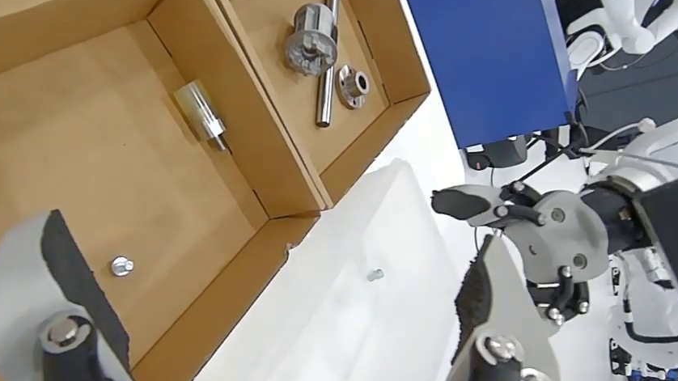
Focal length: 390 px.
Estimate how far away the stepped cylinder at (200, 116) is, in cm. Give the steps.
Physical size ≈ 5.7 cm
Endpoints: (184, 86), (219, 149)
Size in pixels = √((219 − 184)² + (149 − 86)²) = 72 px
Distance = focal length × physical size ÷ size in pixels = 390 × 5.7 ÷ 72 = 30.9 cm
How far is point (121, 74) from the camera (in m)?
0.287
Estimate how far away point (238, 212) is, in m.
0.352
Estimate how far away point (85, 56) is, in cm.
26.8
